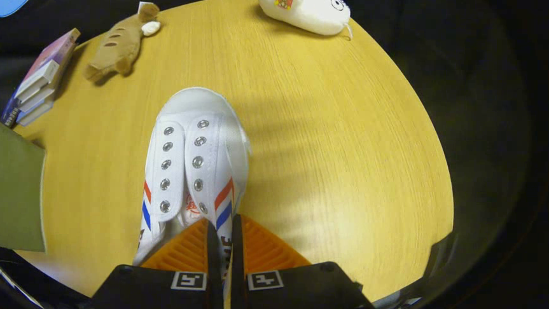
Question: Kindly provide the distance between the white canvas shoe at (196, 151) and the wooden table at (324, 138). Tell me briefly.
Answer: Close to 16.0 centimeters.

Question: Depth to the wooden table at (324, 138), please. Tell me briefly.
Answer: 25.2 centimeters.

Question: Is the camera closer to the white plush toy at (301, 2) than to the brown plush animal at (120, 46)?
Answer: yes

